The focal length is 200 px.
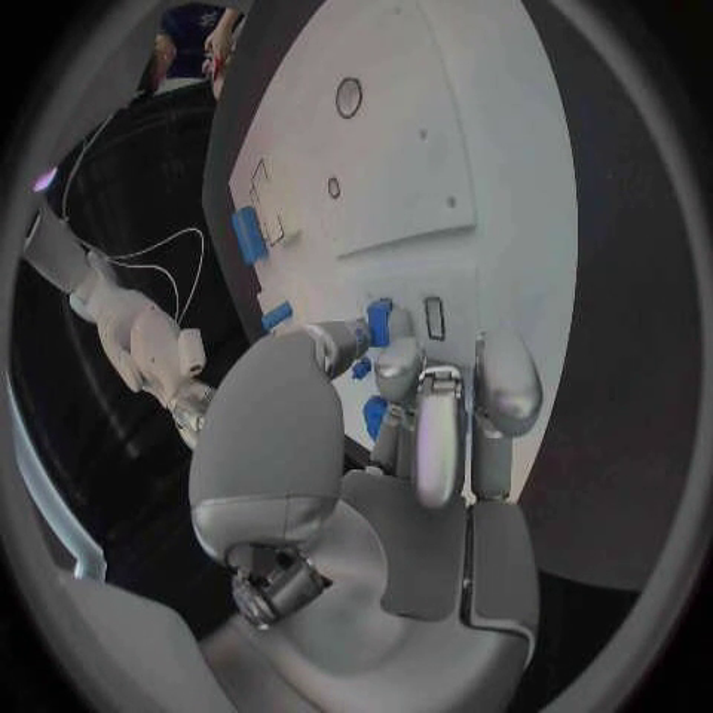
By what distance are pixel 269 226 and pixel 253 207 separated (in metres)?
0.07

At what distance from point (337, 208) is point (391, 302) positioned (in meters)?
0.07

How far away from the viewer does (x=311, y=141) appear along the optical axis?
0.376ft

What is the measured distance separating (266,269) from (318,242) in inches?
5.60

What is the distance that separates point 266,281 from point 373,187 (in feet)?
0.76

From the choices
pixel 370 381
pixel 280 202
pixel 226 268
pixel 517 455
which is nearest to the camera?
pixel 517 455

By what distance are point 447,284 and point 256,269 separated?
307 mm

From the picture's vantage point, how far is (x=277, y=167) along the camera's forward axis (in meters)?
0.14

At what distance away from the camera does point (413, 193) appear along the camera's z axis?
0.299ft

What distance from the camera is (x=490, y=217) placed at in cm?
7.7

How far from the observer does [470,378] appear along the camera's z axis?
0.12 metres

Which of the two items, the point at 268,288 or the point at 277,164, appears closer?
the point at 277,164

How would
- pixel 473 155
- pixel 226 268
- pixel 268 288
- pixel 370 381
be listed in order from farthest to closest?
1. pixel 226 268
2. pixel 268 288
3. pixel 370 381
4. pixel 473 155

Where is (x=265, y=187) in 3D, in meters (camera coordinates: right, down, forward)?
(-0.095, -0.135, 0.161)

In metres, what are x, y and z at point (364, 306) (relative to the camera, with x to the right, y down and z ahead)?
(0.004, -0.031, 0.157)

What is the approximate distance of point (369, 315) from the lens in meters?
0.13

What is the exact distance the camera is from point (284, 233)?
168 millimetres

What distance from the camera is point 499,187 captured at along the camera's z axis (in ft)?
0.22

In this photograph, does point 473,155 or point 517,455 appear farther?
point 517,455

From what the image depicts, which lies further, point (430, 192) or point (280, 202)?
point (280, 202)

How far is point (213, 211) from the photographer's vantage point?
0.38 m

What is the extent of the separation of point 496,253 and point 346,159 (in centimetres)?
10.1

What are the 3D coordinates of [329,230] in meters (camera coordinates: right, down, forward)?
(-0.025, -0.079, 0.146)
